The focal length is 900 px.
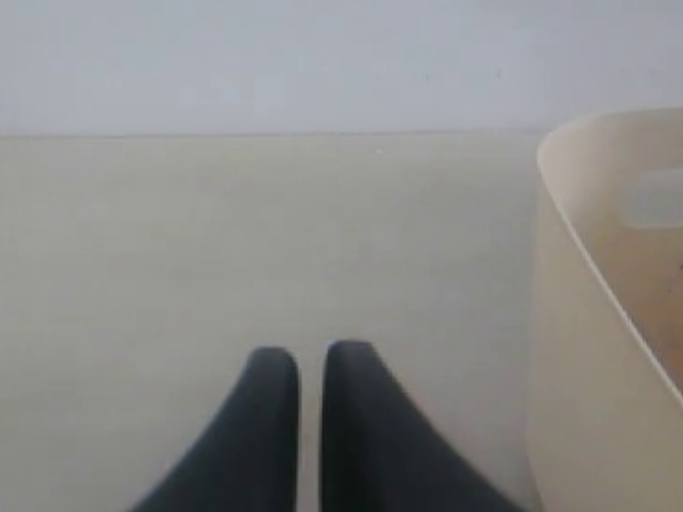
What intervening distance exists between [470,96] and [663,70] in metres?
0.143

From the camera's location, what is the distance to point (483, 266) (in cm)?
53.6

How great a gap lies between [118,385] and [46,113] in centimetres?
31.7

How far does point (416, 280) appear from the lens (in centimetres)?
52.1

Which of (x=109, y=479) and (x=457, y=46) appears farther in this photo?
(x=457, y=46)

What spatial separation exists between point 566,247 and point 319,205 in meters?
0.324

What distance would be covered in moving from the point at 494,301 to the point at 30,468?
0.833ft

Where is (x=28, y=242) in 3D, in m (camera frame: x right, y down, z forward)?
(-0.195, -0.009, 0.560)

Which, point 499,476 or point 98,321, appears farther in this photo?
point 98,321

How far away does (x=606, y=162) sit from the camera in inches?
14.78

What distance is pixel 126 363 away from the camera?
456 millimetres

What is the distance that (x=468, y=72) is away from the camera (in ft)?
2.211

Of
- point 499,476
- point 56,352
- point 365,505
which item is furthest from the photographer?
point 56,352

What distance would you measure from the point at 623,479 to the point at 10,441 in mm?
269

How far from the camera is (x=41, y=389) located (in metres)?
0.440

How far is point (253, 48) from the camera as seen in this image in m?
0.658

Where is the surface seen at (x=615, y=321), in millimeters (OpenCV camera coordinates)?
(77, 18, 259)

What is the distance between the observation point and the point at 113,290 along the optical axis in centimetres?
51.4

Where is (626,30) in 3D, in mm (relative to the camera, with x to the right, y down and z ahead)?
(206, -164, 660)

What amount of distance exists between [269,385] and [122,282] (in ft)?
1.431

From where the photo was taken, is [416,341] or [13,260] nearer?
[416,341]

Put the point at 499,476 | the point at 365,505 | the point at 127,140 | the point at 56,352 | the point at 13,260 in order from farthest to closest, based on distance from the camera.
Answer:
the point at 127,140 → the point at 13,260 → the point at 56,352 → the point at 499,476 → the point at 365,505

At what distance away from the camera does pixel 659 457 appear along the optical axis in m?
0.242
